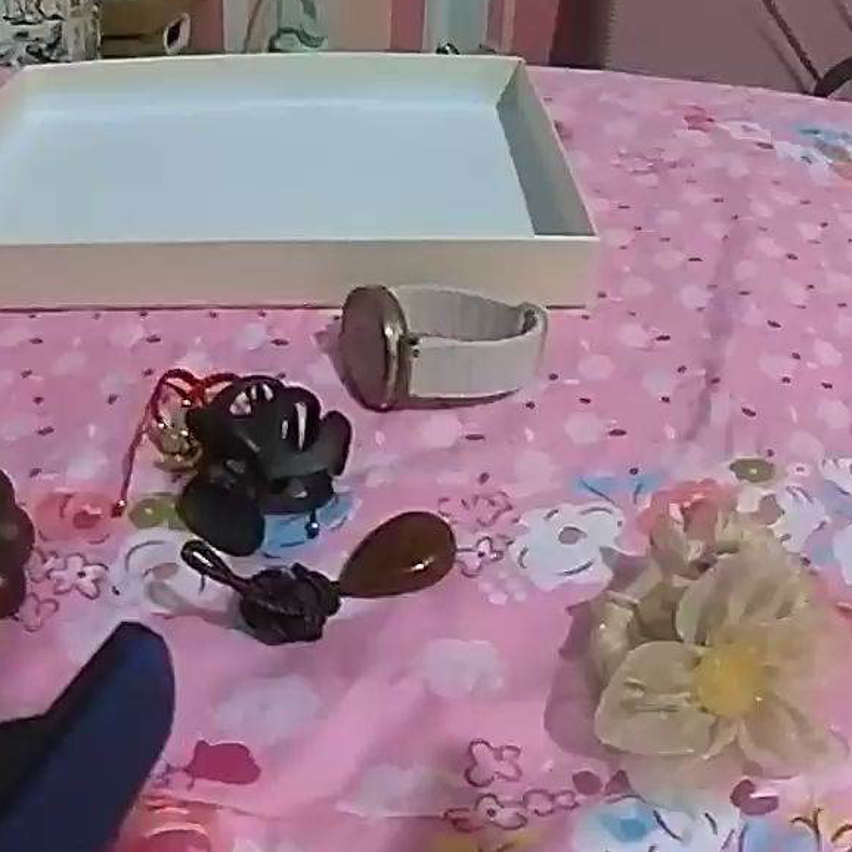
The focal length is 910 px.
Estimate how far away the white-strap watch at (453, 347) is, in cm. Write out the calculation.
Real span ≈ 7.7 cm
Edge pixels: (338, 347), (542, 347)
Apparent span = 542 - 338 = 204 px
Depth = focal length * real span / apparent span = 910 * 7.7 / 204 = 34.3 cm
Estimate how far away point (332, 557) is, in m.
0.268
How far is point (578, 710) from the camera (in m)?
0.231
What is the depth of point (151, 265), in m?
0.350
